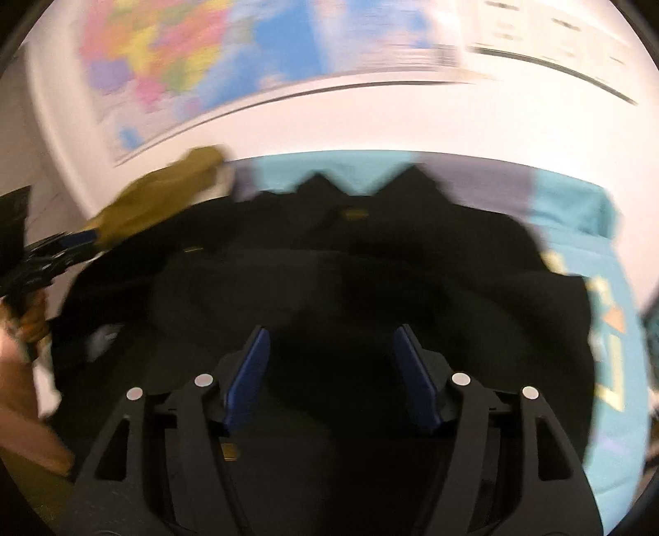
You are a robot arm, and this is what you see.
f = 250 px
Which one is farther, camera-wise: the point at (223, 159) or the point at (326, 141)? Reply in plain English.
Answer:
The point at (223, 159), I'd say.
please estimate depth for the point at (390, 49)
No need to be exact. Reply in plain English.
Answer:
20 cm, roughly.
What distance is the point at (344, 111) from the camera at? No need to be exact. Reply in plain English.
Answer:
28 cm.
